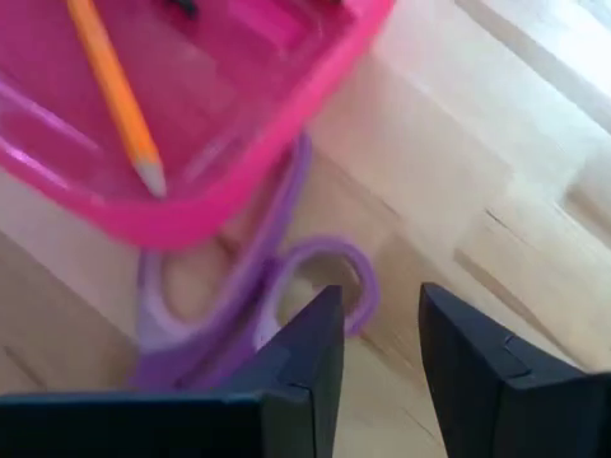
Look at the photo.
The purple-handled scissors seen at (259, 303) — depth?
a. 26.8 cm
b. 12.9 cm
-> b.
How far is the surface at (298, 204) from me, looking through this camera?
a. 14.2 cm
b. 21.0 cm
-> a.
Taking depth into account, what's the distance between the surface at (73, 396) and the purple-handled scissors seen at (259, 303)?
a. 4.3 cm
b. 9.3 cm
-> b.
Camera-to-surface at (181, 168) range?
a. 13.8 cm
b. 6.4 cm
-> a.
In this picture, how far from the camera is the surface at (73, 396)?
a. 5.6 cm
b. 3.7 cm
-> b.
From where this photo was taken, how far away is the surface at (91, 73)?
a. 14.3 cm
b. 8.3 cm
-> a.
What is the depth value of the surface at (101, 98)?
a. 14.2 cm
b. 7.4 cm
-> a.
